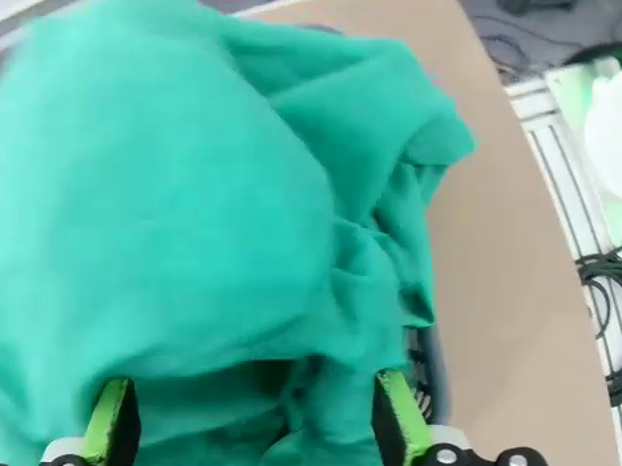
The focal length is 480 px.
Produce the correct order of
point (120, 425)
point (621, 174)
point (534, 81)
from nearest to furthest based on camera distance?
point (120, 425) → point (621, 174) → point (534, 81)

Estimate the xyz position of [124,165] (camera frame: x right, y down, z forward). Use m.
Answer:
(-0.049, -0.018, 0.120)

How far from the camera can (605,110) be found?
0.487m

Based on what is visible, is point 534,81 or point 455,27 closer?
point 455,27

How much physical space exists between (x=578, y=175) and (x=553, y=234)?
211mm

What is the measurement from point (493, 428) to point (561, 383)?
2.64 inches

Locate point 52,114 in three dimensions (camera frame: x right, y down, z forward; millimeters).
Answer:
(-71, -34, 119)

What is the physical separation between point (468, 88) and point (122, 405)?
1.170ft

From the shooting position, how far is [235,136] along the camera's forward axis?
0.411ft

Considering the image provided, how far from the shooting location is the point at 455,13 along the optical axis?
0.387m

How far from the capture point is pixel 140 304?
116mm

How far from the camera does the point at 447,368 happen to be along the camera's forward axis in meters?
0.337

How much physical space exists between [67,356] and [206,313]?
0.131 ft

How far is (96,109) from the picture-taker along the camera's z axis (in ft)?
0.389

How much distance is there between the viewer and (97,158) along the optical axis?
11.9 centimetres

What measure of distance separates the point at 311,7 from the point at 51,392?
0.365 meters

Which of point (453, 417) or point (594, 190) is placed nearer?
point (453, 417)

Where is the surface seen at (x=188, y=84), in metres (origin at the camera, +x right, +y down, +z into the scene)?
(-0.033, -0.040, 0.124)

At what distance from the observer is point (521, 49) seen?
4.424 ft

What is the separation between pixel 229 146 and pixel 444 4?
1.148ft

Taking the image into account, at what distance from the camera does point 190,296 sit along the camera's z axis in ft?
0.398

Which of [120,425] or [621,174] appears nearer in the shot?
[120,425]

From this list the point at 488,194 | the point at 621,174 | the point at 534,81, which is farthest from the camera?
the point at 534,81
